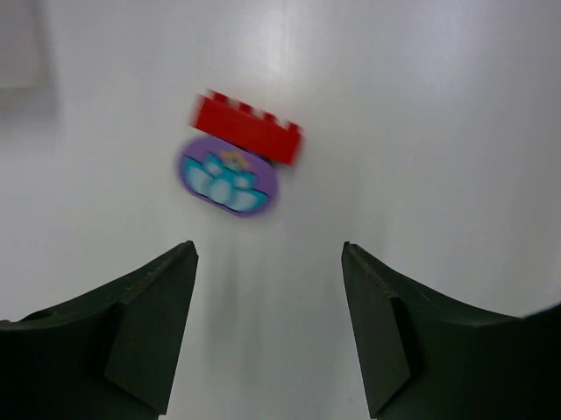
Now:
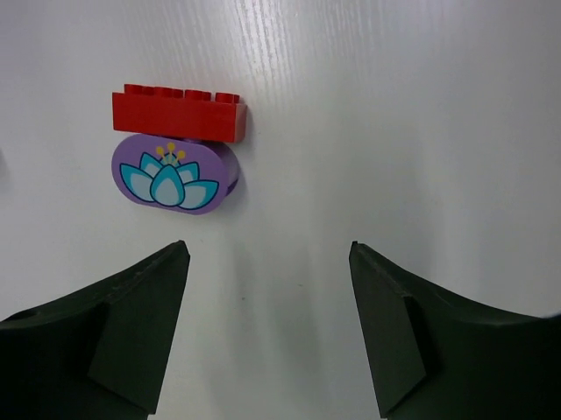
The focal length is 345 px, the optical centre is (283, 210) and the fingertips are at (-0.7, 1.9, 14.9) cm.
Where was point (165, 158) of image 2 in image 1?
[226, 162]
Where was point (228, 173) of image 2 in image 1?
[275, 189]
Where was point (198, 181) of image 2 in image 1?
[249, 189]
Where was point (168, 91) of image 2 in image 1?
[245, 107]
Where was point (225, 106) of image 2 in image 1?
[290, 132]
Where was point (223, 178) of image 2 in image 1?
[271, 192]
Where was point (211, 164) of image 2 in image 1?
[265, 177]
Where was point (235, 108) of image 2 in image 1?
[299, 137]
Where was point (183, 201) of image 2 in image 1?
[231, 202]
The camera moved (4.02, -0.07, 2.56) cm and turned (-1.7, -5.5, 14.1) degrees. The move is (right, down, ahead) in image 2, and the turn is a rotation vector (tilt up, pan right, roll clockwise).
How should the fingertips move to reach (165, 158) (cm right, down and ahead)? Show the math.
In image 1: (226, 162)
Lens distortion: small
Corrected for the turn = (226, 162) rotated by (1.7, 5.5, -14.1) degrees = (248, 163)
Shift in x = 248 − 165 = 83 px
Pixels from centre = 248 − 283 = -35 px
Depth = (focal length × move right − pixels from centre × move ahead) / shift = (345 × 4.02 − (-35) × 2.56) / 83 = (1386.9 − (-89.6)) / 83 = 1476.5 / 83 = 17.8 cm
Right of the camera = (x − centre x) × depth / focal length = (165 − 283) × 17.8 / 345 = -6.1 cm
Down from the camera = (y − centre y) × depth / focal length = (158 − 210) × 17.8 / 345 = -2.7 cm
From the fingertips = (right, down, depth) − fingertips = (-6.1, -2.7, 17.8) − (-0.7, 1.9, 14.9) = (-5.4, -4.6, 2.9) cm
Would closing now pinch that exact spot? no
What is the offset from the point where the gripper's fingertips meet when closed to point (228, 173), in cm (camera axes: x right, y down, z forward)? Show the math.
In image 1: (275, 189)
Lens distortion: small
Corrected for the turn = (275, 189) rotated by (1.7, 5.5, -14.1) degrees = (302, 177)
Shift in x = 302 − 228 = 74 px
Pixels from centre = 302 − 283 = 19 px
Depth = (focal length × move right − pixels from centre × move ahead) / shift = (345 × 4.02 − 19 × 2.56) / 74 = (1386.9 − 48.64) / 74 = 1338.26 / 74 = 18.1 cm
Right of the camera = (x − centre x) × depth / focal length = (228 − 283) × 18.1 / 345 = -2.9 cm
Down from the camera = (y − centre y) × depth / focal length = (173 − 210) × 18.1 / 345 = -1.9 cm
From the fingertips = (right, down, depth) − fingertips = (-2.9, -1.9, 18.1) − (-0.7, 1.9, 14.9) = (-2.2, -3.8, 3.2) cm
Would closing now pinch that exact spot? no
